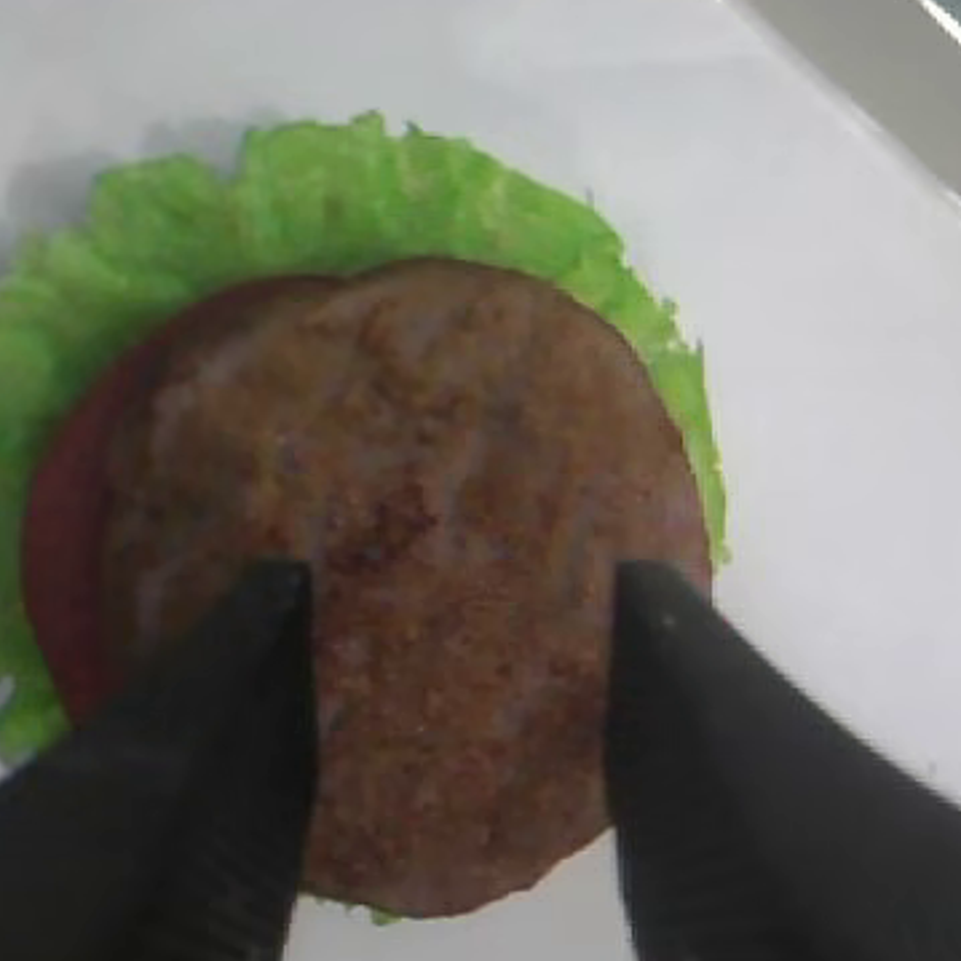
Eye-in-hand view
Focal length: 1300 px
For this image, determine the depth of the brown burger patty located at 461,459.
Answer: Looks like 15.2 centimeters.
